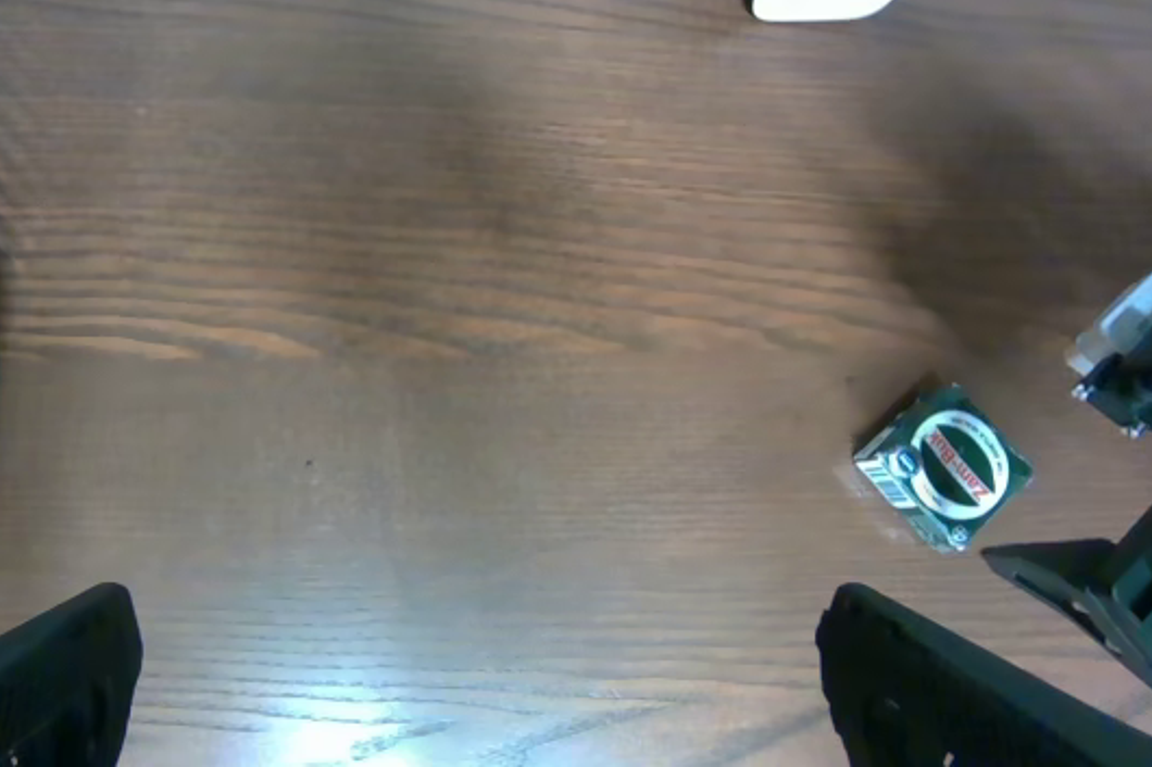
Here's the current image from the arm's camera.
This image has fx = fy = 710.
Looking at this photo directly, which side of the picture is the green packet located at (937, 461) on, right or left?
Right.
If this photo were flipped left to right, which half would the green packet located at (937, 461) appear in, left or right?
Left.
